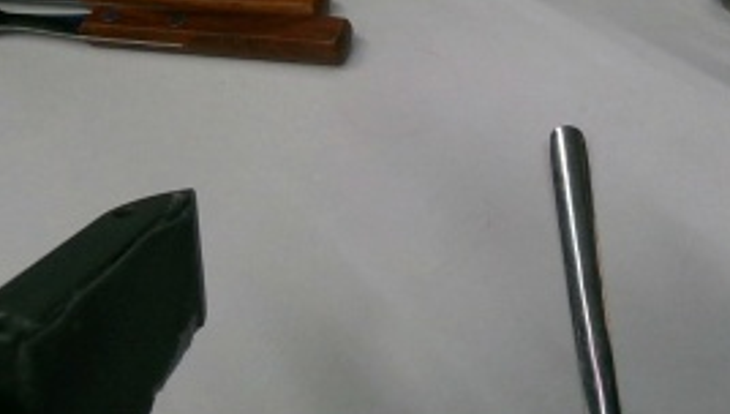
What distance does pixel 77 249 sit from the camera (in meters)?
0.071

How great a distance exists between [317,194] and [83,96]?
0.316 ft

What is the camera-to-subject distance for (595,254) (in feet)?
0.458

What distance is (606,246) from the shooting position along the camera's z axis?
5.53 inches

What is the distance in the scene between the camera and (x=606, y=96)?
16.7cm

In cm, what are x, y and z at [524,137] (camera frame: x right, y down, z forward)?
(4.5, -2.0, 16.3)

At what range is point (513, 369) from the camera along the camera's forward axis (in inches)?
5.05

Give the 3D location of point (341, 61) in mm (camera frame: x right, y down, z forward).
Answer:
(-7, -48, 193)

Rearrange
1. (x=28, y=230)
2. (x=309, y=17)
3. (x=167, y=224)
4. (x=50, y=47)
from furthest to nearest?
1. (x=50, y=47)
2. (x=309, y=17)
3. (x=28, y=230)
4. (x=167, y=224)

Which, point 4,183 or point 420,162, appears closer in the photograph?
point 420,162

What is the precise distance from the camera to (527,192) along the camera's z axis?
15.3 cm

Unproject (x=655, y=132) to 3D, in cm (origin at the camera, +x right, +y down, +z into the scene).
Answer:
(8.1, -2.1, 15.7)

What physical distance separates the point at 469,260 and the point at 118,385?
0.303 ft

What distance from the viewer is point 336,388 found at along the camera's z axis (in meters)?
0.134

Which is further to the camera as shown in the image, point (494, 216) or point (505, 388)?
point (494, 216)

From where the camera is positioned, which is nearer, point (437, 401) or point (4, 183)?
point (437, 401)

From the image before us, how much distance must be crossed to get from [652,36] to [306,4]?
0.114 metres

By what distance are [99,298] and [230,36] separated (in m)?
0.149

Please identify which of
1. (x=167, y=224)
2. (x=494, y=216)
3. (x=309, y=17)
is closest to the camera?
(x=167, y=224)

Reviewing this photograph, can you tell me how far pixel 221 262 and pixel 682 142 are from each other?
0.416 ft

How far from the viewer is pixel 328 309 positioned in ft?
0.474

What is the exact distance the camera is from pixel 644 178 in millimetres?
149

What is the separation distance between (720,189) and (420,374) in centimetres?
8.9
